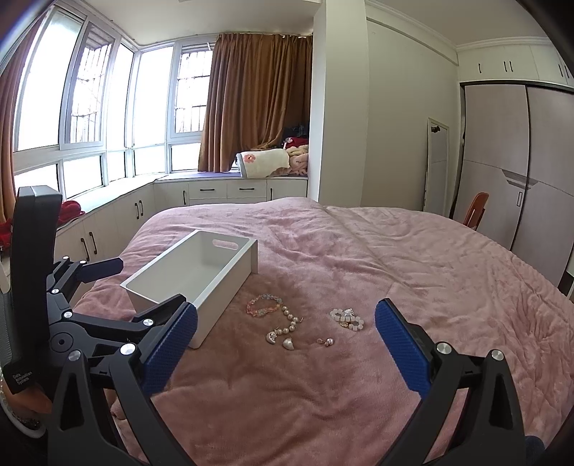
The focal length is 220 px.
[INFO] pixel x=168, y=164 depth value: 2.20 m
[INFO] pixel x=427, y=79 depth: 1.51 m
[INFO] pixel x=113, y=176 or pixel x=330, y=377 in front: Pixel x=330, y=377
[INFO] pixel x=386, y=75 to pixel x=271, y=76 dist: 1.20 m
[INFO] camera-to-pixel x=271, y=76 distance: 1.92 m
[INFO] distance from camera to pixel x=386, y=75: 1.48 m
